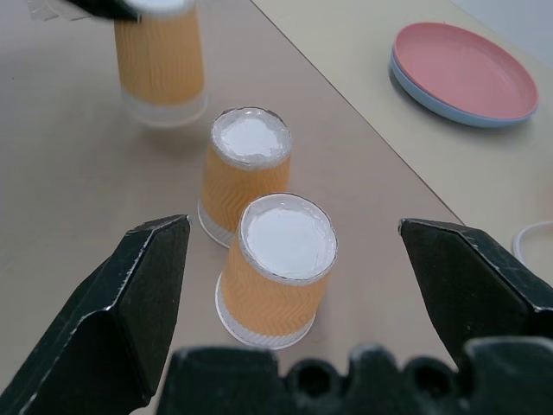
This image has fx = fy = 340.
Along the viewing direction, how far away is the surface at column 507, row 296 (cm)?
6.2 cm
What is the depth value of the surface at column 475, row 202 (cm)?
33.2 cm
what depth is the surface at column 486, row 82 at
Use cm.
45.6 cm
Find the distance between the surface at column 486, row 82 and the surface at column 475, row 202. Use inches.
8.8 in
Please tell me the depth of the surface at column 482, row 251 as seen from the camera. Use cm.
6.9 cm
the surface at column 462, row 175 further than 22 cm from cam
Yes
